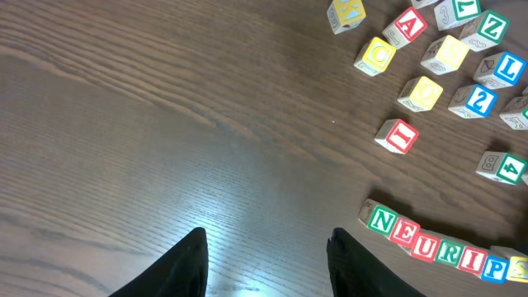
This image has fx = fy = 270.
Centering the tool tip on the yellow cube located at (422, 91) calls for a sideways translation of 7.0 inches right.
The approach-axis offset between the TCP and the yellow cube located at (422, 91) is 9.1 inches.
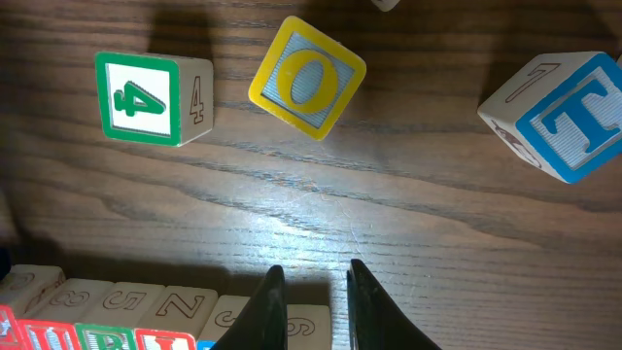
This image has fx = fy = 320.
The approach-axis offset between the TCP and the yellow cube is 1.2 inches.
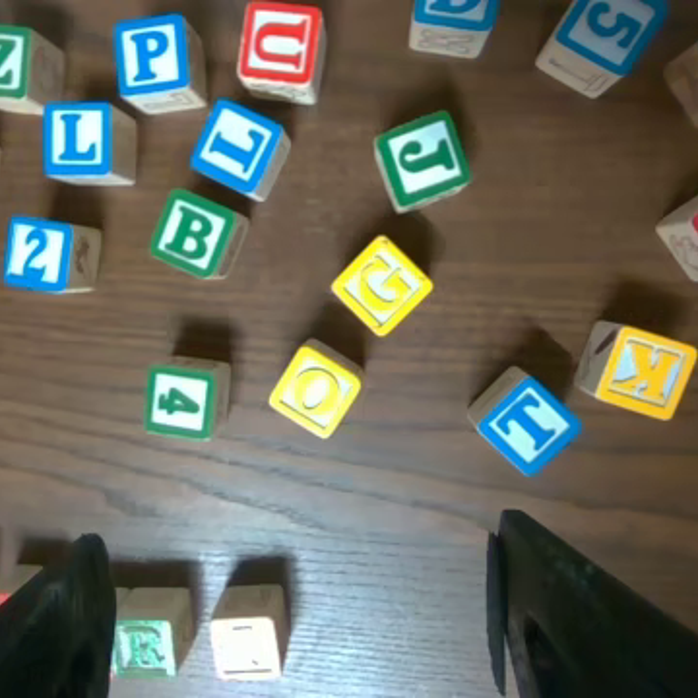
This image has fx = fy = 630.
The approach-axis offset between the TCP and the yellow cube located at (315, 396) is 6.2 inches.
